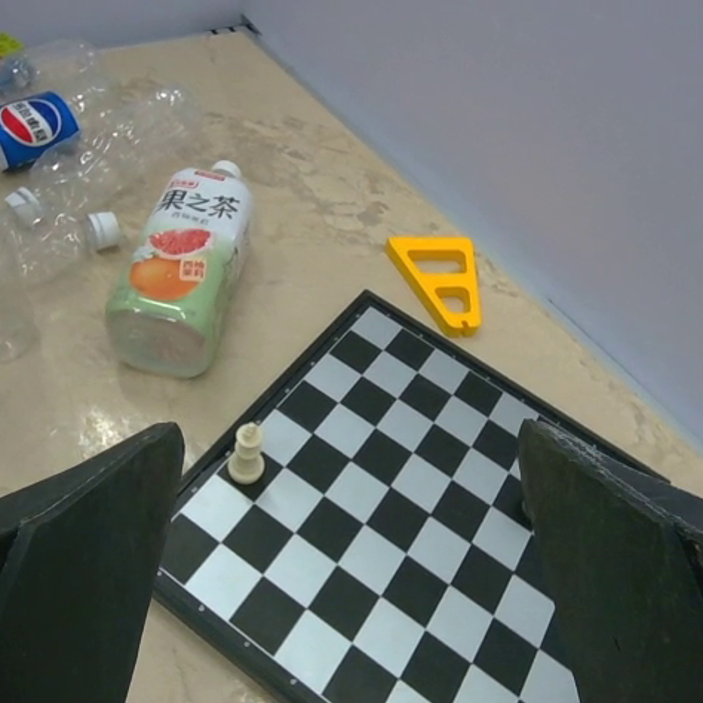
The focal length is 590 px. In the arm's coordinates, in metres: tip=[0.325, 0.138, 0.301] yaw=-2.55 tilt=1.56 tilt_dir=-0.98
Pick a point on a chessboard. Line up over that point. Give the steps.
Chessboard: pixel (367, 579)
Spot straight below the gripper: (261, 663)
Offset right in the picture ~ 0.064 m
Offset up in the picture ~ 0.054 m
Picture right, in the arm's axes = (cos(yaw), sin(yaw)) = (cos(-2.55), sin(-2.55)) = (-0.830, -0.558)
Picture up, in the arm's axes = (-sin(yaw), cos(yaw)) = (0.558, -0.830)
Move = offset right * picture right + offset up * picture up = 0.064 * (-0.830, -0.558) + 0.054 * (0.558, -0.830) = (-0.023, -0.081) m
Goal = tip + move = (0.325, 0.138) + (-0.023, -0.081) = (0.302, 0.057) m
Distance to move = sqrt((-0.023)**2 + (-0.081)**2) = 0.084 m
Lined up before moving (within 0.02 m)? 0.084 >= 0.02, so no
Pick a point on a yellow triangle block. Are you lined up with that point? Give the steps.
Yellow triangle block: pixel (436, 288)
Spot straight below the gripper: (261, 663)
Offset right in the picture ~ 0.138 m
Offset up in the picture ~ 0.345 m
Picture right, in the arm's axes = (cos(yaw), sin(yaw)) = (cos(-2.55), sin(-2.55)) = (-0.830, -0.558)
Picture up, in the arm's axes = (-sin(yaw), cos(yaw)) = (0.558, -0.830)
Move = offset right * picture right + offset up * picture up = 0.138 * (-0.830, -0.558) + 0.345 * (0.558, -0.830) = (0.078, -0.363) m
Goal = tip + move = (0.325, 0.138) + (0.078, -0.363) = (0.403, -0.225) m
Distance to move = sqrt(0.078**2 + (-0.363)**2) = 0.371 m
Lined up (within 0.02 m)? 0.371 >= 0.02, so no
